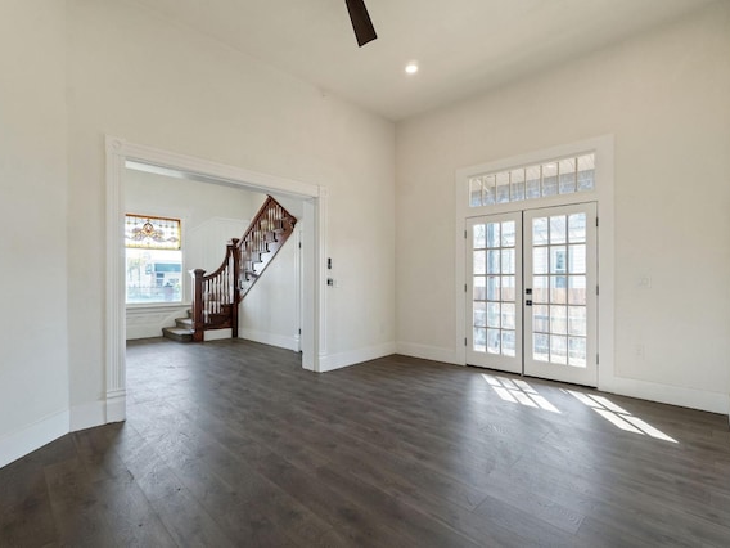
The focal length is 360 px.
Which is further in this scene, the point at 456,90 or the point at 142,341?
the point at 142,341

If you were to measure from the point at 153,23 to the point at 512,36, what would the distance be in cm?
346

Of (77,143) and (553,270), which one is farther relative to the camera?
(553,270)

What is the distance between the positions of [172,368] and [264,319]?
7.29 feet

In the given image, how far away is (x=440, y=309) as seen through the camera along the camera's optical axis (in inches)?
208

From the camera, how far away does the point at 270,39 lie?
3712 millimetres

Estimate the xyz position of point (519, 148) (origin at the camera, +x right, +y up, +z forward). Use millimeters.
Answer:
(1902, 1546, 4563)

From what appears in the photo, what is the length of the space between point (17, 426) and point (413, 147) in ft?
17.6

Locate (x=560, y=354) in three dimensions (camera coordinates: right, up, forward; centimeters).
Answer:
(225, -93, 427)

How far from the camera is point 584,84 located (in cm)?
410

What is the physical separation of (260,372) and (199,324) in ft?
9.77

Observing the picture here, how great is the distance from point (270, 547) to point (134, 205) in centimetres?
783

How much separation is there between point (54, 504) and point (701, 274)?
5131 millimetres

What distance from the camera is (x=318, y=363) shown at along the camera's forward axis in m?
4.69

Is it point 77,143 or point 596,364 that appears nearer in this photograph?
point 77,143

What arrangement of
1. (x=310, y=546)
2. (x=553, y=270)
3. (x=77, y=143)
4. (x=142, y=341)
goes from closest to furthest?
(x=310, y=546) < (x=77, y=143) < (x=553, y=270) < (x=142, y=341)

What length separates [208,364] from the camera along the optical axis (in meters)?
5.03

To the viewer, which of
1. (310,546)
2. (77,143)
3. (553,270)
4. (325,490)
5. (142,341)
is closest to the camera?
(310,546)

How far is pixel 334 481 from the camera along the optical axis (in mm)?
2169

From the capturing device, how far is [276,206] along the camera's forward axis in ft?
22.3

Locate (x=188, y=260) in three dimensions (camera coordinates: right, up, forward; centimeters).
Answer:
(-410, 31, 830)

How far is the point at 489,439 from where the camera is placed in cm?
277

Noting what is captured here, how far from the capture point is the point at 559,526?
70.9 inches
